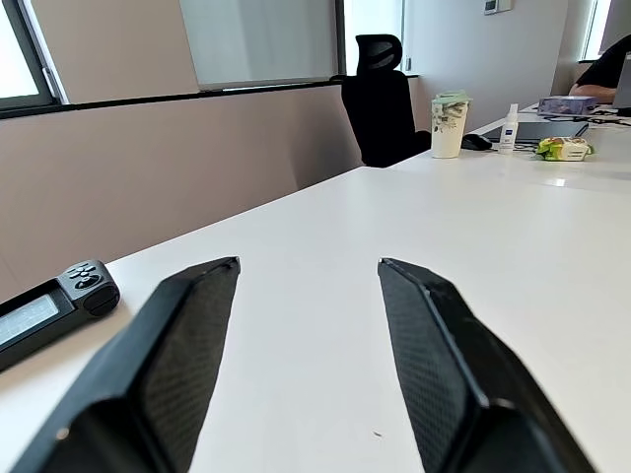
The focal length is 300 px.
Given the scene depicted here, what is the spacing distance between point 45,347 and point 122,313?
7.0 cm

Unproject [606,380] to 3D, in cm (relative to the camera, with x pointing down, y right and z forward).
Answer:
(9.0, 20.4, 20.7)

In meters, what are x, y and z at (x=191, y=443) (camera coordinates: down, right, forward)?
(0.043, -0.029, 0.068)

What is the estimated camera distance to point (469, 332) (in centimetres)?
6.0

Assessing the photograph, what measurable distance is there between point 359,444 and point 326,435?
2.1cm

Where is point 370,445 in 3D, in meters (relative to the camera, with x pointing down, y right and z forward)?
(0.119, 0.032, 0.184)

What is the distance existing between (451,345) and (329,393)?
0.181m

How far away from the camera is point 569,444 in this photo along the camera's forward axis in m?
0.044

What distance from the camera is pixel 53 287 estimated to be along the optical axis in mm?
323

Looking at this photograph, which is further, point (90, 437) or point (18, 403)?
point (18, 403)

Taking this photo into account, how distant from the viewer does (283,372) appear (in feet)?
0.777

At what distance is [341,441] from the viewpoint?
18.8 cm

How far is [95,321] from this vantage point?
31.9cm

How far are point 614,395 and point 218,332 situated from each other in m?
0.265

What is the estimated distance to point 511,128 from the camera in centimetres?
75.0

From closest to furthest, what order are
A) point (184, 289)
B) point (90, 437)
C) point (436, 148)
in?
1. point (90, 437)
2. point (184, 289)
3. point (436, 148)

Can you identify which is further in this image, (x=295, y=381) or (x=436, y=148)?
(x=436, y=148)

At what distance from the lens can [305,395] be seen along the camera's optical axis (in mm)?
218

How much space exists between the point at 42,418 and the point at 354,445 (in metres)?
0.234

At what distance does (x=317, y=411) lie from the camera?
0.207 m

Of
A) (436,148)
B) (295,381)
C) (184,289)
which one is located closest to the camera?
(184,289)
